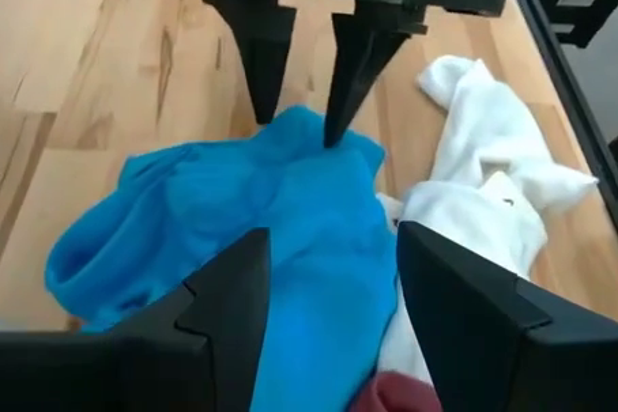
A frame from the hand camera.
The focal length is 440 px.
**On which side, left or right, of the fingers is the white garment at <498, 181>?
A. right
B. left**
A. right

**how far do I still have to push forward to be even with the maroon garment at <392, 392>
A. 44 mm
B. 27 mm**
A. 44 mm

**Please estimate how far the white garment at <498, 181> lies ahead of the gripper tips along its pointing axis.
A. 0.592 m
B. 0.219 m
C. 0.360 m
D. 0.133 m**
D. 0.133 m

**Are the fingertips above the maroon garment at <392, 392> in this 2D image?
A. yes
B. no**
A. yes

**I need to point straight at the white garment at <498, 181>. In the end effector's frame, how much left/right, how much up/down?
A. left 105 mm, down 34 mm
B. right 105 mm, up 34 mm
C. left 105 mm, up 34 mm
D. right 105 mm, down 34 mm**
D. right 105 mm, down 34 mm

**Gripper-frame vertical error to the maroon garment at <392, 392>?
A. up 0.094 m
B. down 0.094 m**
B. down 0.094 m

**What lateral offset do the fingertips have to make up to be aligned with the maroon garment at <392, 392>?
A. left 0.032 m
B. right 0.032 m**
B. right 0.032 m

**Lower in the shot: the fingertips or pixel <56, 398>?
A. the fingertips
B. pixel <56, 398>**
B. pixel <56, 398>

